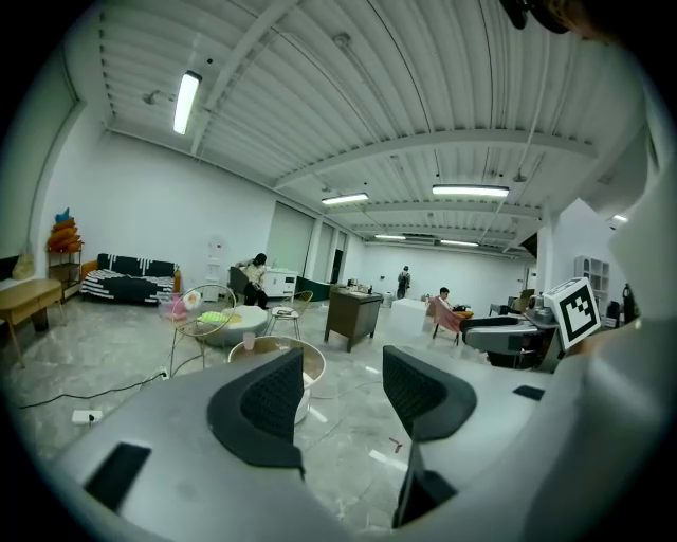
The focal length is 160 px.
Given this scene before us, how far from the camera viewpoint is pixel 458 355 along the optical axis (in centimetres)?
213.0

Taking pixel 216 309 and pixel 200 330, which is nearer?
pixel 200 330

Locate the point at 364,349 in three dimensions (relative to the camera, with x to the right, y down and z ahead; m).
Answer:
(0.314, 1.074, 2.071)

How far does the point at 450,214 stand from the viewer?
3.366 meters

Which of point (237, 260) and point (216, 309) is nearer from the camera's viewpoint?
point (216, 309)

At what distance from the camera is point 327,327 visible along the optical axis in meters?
2.164

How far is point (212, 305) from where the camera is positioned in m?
2.413

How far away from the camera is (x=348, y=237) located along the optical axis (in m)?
5.202

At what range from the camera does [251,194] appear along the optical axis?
308.6cm

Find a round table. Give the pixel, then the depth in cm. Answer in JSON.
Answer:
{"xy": [310, 360], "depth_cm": 103.3}

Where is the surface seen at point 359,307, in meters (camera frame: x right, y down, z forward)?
(0.213, 0.430, 1.911)

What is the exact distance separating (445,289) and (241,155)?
190.51 inches

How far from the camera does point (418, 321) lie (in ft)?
9.416

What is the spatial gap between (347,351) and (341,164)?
2677mm

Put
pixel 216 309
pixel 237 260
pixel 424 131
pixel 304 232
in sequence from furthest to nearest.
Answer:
pixel 304 232 → pixel 237 260 → pixel 216 309 → pixel 424 131

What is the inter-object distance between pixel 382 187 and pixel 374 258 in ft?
9.749

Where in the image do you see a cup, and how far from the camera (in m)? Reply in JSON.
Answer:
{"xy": [249, 342], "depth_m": 0.870}

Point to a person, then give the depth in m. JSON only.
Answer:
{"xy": [256, 274], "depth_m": 2.468}

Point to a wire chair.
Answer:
[195, 312]

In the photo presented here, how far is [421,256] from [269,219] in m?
4.841

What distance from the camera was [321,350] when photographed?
72.84 inches

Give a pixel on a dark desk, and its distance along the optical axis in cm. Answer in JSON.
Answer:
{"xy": [352, 314], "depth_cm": 193.9}
